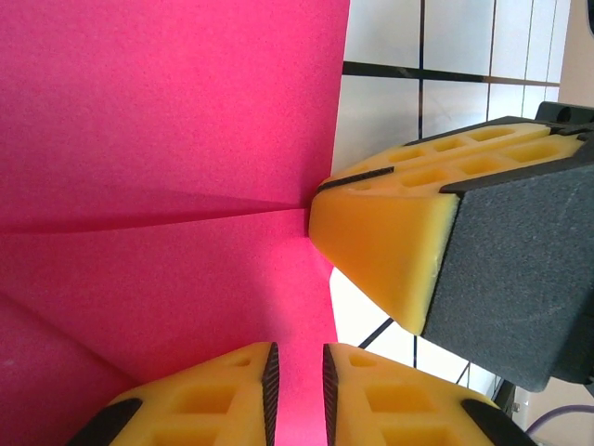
**Question:** Find the distance between pixel column 66, row 305 and the camera.
A. 0.029 meters
B. 0.130 meters
C. 0.061 meters
**Answer:** C

**Question:** What depth does the camera see pixel column 577, row 22 at?
A. 0.842 meters
B. 3.109 meters
C. 0.438 meters
D. 1.618 meters
**Answer:** C

**Question:** Looking at this photo, is pixel column 95, row 131 or pixel column 355, row 290 farther from where the picture was taken?
A. pixel column 355, row 290
B. pixel column 95, row 131
**Answer:** A

**Question:** How far is pixel column 505, row 118 to pixel column 577, row 22?
A. 0.278 meters
B. 0.471 meters
C. 0.798 meters
**Answer:** B

**Question:** Would pixel column 248, row 302 be farther from the viewpoint than pixel column 505, row 118?
A. No
B. Yes
**Answer:** A

